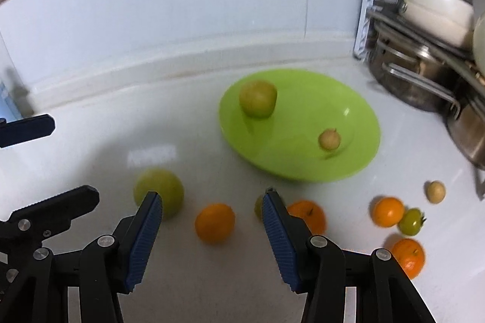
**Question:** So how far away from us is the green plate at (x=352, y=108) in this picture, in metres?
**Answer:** 0.296 metres

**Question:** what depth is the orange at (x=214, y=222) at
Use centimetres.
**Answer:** 18.6 centimetres

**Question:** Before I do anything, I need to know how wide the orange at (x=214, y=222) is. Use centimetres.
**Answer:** 3.5 centimetres

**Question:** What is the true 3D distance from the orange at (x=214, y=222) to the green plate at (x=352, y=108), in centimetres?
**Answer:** 25.6 centimetres

